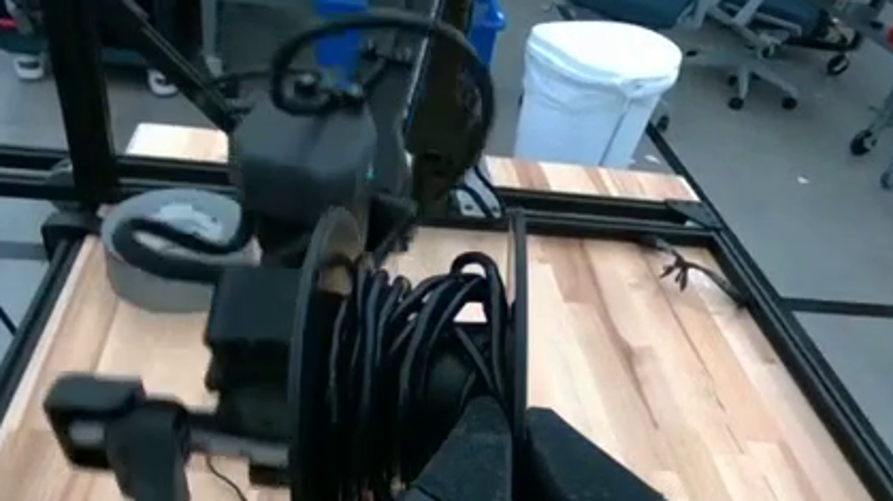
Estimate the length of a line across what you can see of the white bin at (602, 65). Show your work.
Physical size ≈ 36.7 cm
Edges: (526, 85), (657, 100)
Size in the image = √((657 − 526)² + (100 − 85)²) = 132 px
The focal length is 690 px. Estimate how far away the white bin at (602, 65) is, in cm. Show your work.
Depth = focal length × physical size / size in the image = 690 × 36.7 / 132 = 191.8 cm
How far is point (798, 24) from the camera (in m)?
3.406
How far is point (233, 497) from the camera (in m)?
0.501
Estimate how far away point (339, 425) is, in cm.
11.6
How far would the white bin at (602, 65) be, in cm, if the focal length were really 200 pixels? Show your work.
Depth = focal length × physical size / size in the image = 200 × 36.7 / 132 = 55.6 cm
